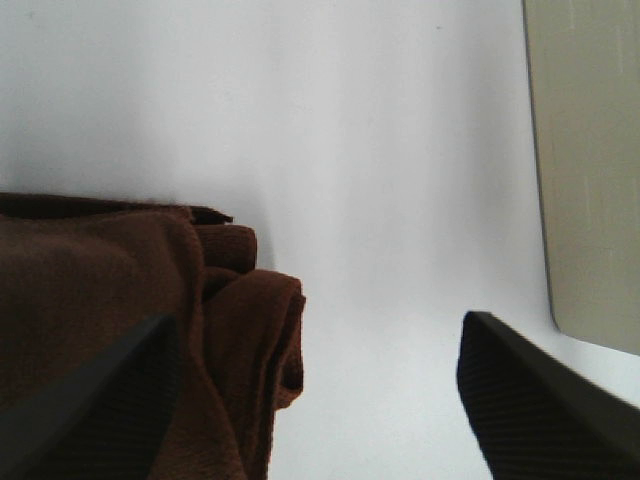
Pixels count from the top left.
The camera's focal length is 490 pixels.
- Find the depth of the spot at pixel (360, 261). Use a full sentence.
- From the lens, the spot at pixel (360, 261) is about 27.8 cm away.
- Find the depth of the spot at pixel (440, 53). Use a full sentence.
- From the lens, the spot at pixel (440, 53) is about 31.6 cm away.
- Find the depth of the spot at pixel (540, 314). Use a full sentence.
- From the lens, the spot at pixel (540, 314) is about 39.5 cm away.
